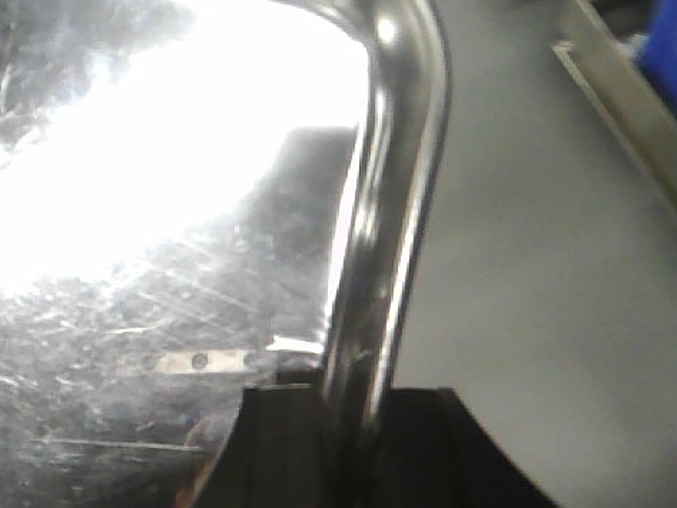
Input: Of the surface at x=235, y=432 and the surface at x=272, y=22, which is a longer way from the camera?
Output: the surface at x=272, y=22
Input: How far is the surface at x=318, y=235 from me, looking through this camera?
Output: 15cm
Input: If I'm looking through this camera, how far away is the surface at x=206, y=29?
Output: 15cm
Input: Say how far the surface at x=261, y=295 is from the surface at x=92, y=158.
Output: 5cm
Input: Where along the depth axis is the surface at x=92, y=158, counting from the camera?
Output: 15cm
Input: Work out how far the surface at x=261, y=295 is from the camera's viewpoint.
Output: 15cm
